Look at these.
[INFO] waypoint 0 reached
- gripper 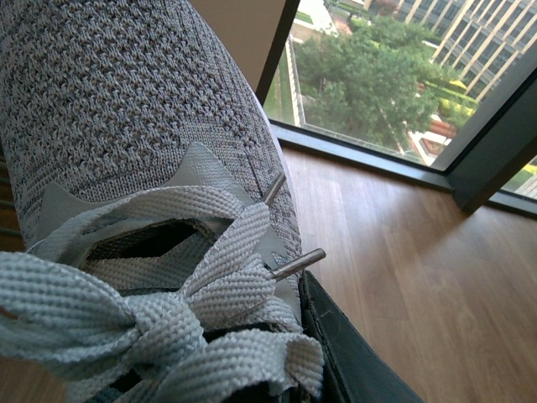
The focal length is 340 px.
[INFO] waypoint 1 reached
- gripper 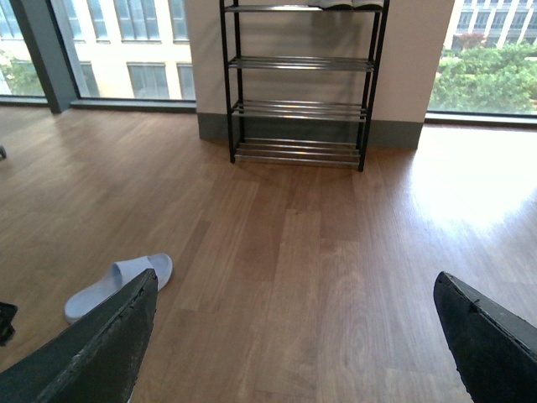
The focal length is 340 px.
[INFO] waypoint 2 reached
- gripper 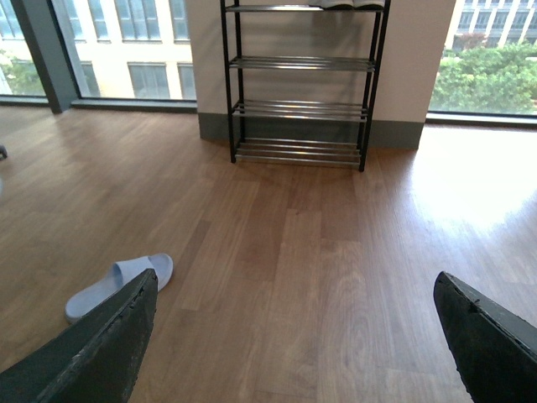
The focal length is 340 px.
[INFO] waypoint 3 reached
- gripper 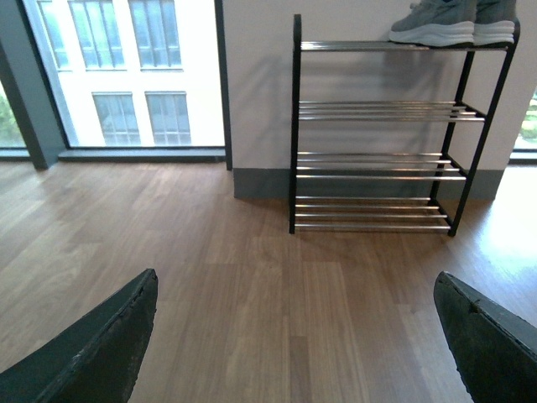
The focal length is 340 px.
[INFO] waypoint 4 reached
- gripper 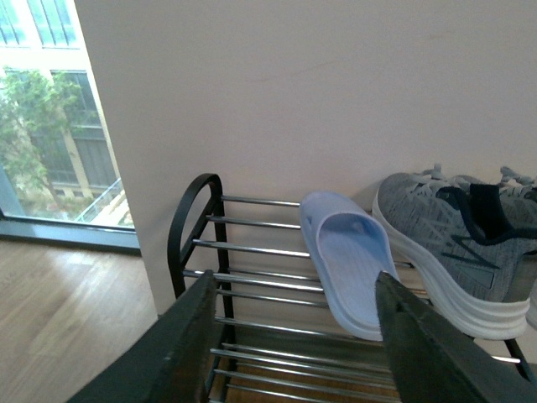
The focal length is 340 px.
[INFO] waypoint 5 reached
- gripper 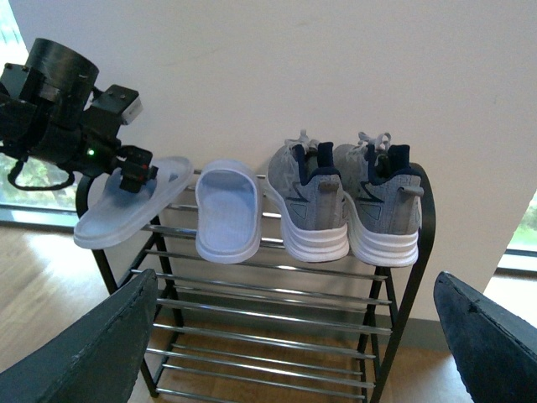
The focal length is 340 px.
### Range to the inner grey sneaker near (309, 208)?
The depth is 37.9 cm.

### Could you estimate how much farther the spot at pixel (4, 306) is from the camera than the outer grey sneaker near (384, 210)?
68.2 cm, approximately.

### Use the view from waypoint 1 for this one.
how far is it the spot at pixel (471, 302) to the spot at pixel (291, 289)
Estimated: 68.9 cm.

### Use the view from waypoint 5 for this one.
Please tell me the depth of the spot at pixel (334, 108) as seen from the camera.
I'd estimate 53.1 cm.

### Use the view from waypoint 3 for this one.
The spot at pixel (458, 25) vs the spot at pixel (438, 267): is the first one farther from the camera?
Nope

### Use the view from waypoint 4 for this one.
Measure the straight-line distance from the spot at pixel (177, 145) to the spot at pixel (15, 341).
About 82.4 cm.

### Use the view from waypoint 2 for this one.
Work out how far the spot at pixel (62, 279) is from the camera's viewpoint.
77.3 cm, roughly.

